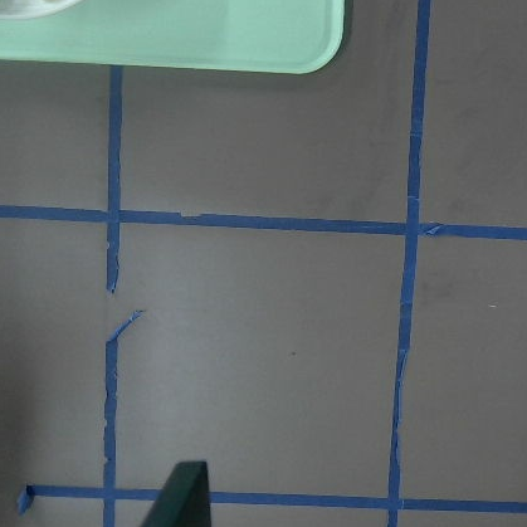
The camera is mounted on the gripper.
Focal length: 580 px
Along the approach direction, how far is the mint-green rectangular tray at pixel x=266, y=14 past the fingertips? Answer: 320 millimeters
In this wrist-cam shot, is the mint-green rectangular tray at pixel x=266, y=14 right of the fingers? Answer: No
